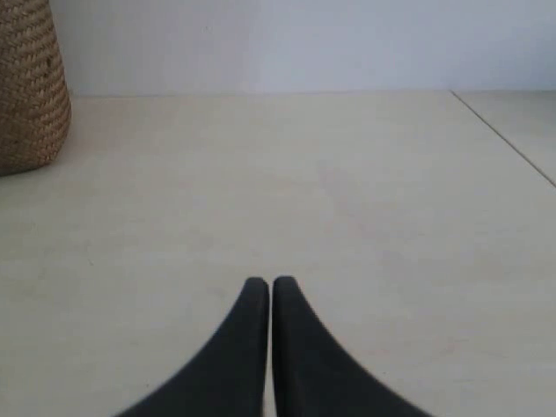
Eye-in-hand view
> Relative to the camera, is the surface at 442,83 farther off than the surface at 402,252?
Yes
> Work out how far the surface at 251,79 is from the camera's viewpoint.
25.0 inches
> From where this photo was taken, how far away is the basket at pixel 26,82?
16.6 inches
> Is the separation between the surface at 305,84 and the camera under 40 inches?
Yes
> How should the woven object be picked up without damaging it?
Gently, without squeezing hard
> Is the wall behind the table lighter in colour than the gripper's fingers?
Yes, the wall is much lighter than the dark fingers.
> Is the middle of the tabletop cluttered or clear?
Clear
